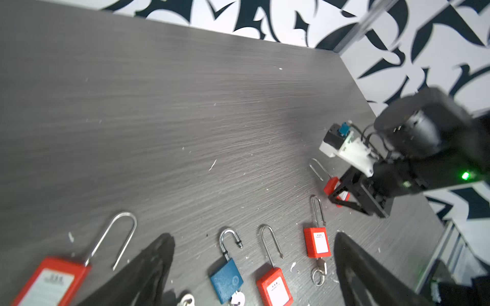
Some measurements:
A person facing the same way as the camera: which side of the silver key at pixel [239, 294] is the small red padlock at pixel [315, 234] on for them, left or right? Right
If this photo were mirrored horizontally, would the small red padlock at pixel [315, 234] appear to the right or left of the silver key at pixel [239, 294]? Left
